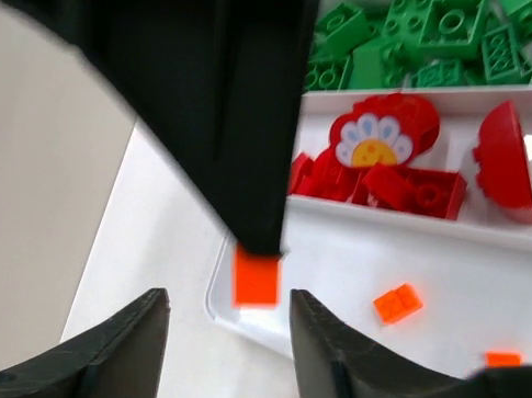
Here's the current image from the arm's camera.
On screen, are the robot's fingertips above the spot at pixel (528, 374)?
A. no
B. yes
B
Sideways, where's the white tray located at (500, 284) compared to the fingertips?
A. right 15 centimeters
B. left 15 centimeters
A
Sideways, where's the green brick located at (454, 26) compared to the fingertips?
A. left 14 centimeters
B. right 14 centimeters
B
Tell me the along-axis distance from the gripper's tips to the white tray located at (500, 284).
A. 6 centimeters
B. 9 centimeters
A
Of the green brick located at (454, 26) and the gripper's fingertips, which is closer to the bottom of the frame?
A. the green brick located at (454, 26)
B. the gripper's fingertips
B
